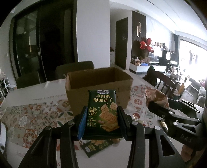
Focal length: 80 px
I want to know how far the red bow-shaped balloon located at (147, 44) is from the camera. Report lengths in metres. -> 2.196
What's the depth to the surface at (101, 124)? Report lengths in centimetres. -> 9.7
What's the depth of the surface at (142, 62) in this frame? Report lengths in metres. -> 2.265
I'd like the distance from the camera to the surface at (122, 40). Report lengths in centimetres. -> 270.7
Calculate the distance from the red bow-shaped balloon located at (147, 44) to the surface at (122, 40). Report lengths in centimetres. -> 103.6
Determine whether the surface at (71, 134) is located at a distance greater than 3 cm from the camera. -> Yep.
